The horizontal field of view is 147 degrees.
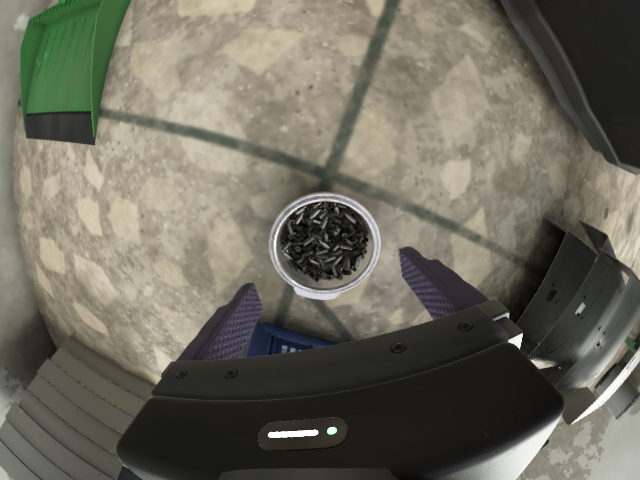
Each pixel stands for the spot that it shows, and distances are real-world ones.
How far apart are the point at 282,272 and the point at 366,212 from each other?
3.74 inches

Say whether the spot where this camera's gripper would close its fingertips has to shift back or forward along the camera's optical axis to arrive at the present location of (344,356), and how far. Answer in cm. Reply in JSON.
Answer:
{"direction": "back", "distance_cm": 11.8}

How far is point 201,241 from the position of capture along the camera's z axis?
270mm

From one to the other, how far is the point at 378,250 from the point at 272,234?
0.097 m

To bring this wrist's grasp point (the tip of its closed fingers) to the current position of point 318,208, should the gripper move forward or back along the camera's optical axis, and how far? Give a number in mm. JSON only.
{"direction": "forward", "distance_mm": 41}

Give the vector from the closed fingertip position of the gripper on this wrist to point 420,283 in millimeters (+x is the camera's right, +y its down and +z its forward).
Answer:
(51, -6, -50)

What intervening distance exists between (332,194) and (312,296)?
10.4cm

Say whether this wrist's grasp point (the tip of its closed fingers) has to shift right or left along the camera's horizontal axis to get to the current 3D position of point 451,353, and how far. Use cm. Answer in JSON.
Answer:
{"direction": "right", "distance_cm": 2.7}

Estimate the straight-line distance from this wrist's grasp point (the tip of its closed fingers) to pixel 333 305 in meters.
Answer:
0.134

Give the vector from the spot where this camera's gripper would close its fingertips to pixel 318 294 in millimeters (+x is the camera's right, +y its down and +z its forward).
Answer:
(-8, 23, 59)

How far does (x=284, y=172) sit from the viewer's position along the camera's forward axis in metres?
0.242

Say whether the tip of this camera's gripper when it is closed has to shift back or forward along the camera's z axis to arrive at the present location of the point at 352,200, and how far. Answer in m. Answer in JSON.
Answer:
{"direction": "forward", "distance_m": 0.023}

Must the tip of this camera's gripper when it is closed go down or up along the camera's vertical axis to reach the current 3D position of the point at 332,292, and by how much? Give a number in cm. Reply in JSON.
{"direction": "down", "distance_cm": 2.1}

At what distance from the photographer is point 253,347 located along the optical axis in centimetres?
25.9

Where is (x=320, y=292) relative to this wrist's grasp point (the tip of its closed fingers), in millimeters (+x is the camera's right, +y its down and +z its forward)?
(-6, 21, 60)

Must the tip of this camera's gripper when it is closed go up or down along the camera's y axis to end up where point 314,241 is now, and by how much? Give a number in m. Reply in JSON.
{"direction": "up", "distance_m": 0.029}

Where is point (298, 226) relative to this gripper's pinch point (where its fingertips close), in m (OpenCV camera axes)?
(-0.026, -0.043, 0.042)

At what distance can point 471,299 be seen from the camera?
0.285ft

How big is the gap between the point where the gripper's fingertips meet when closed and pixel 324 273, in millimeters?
62

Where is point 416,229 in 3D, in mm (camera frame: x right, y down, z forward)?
(109, -12, 268)
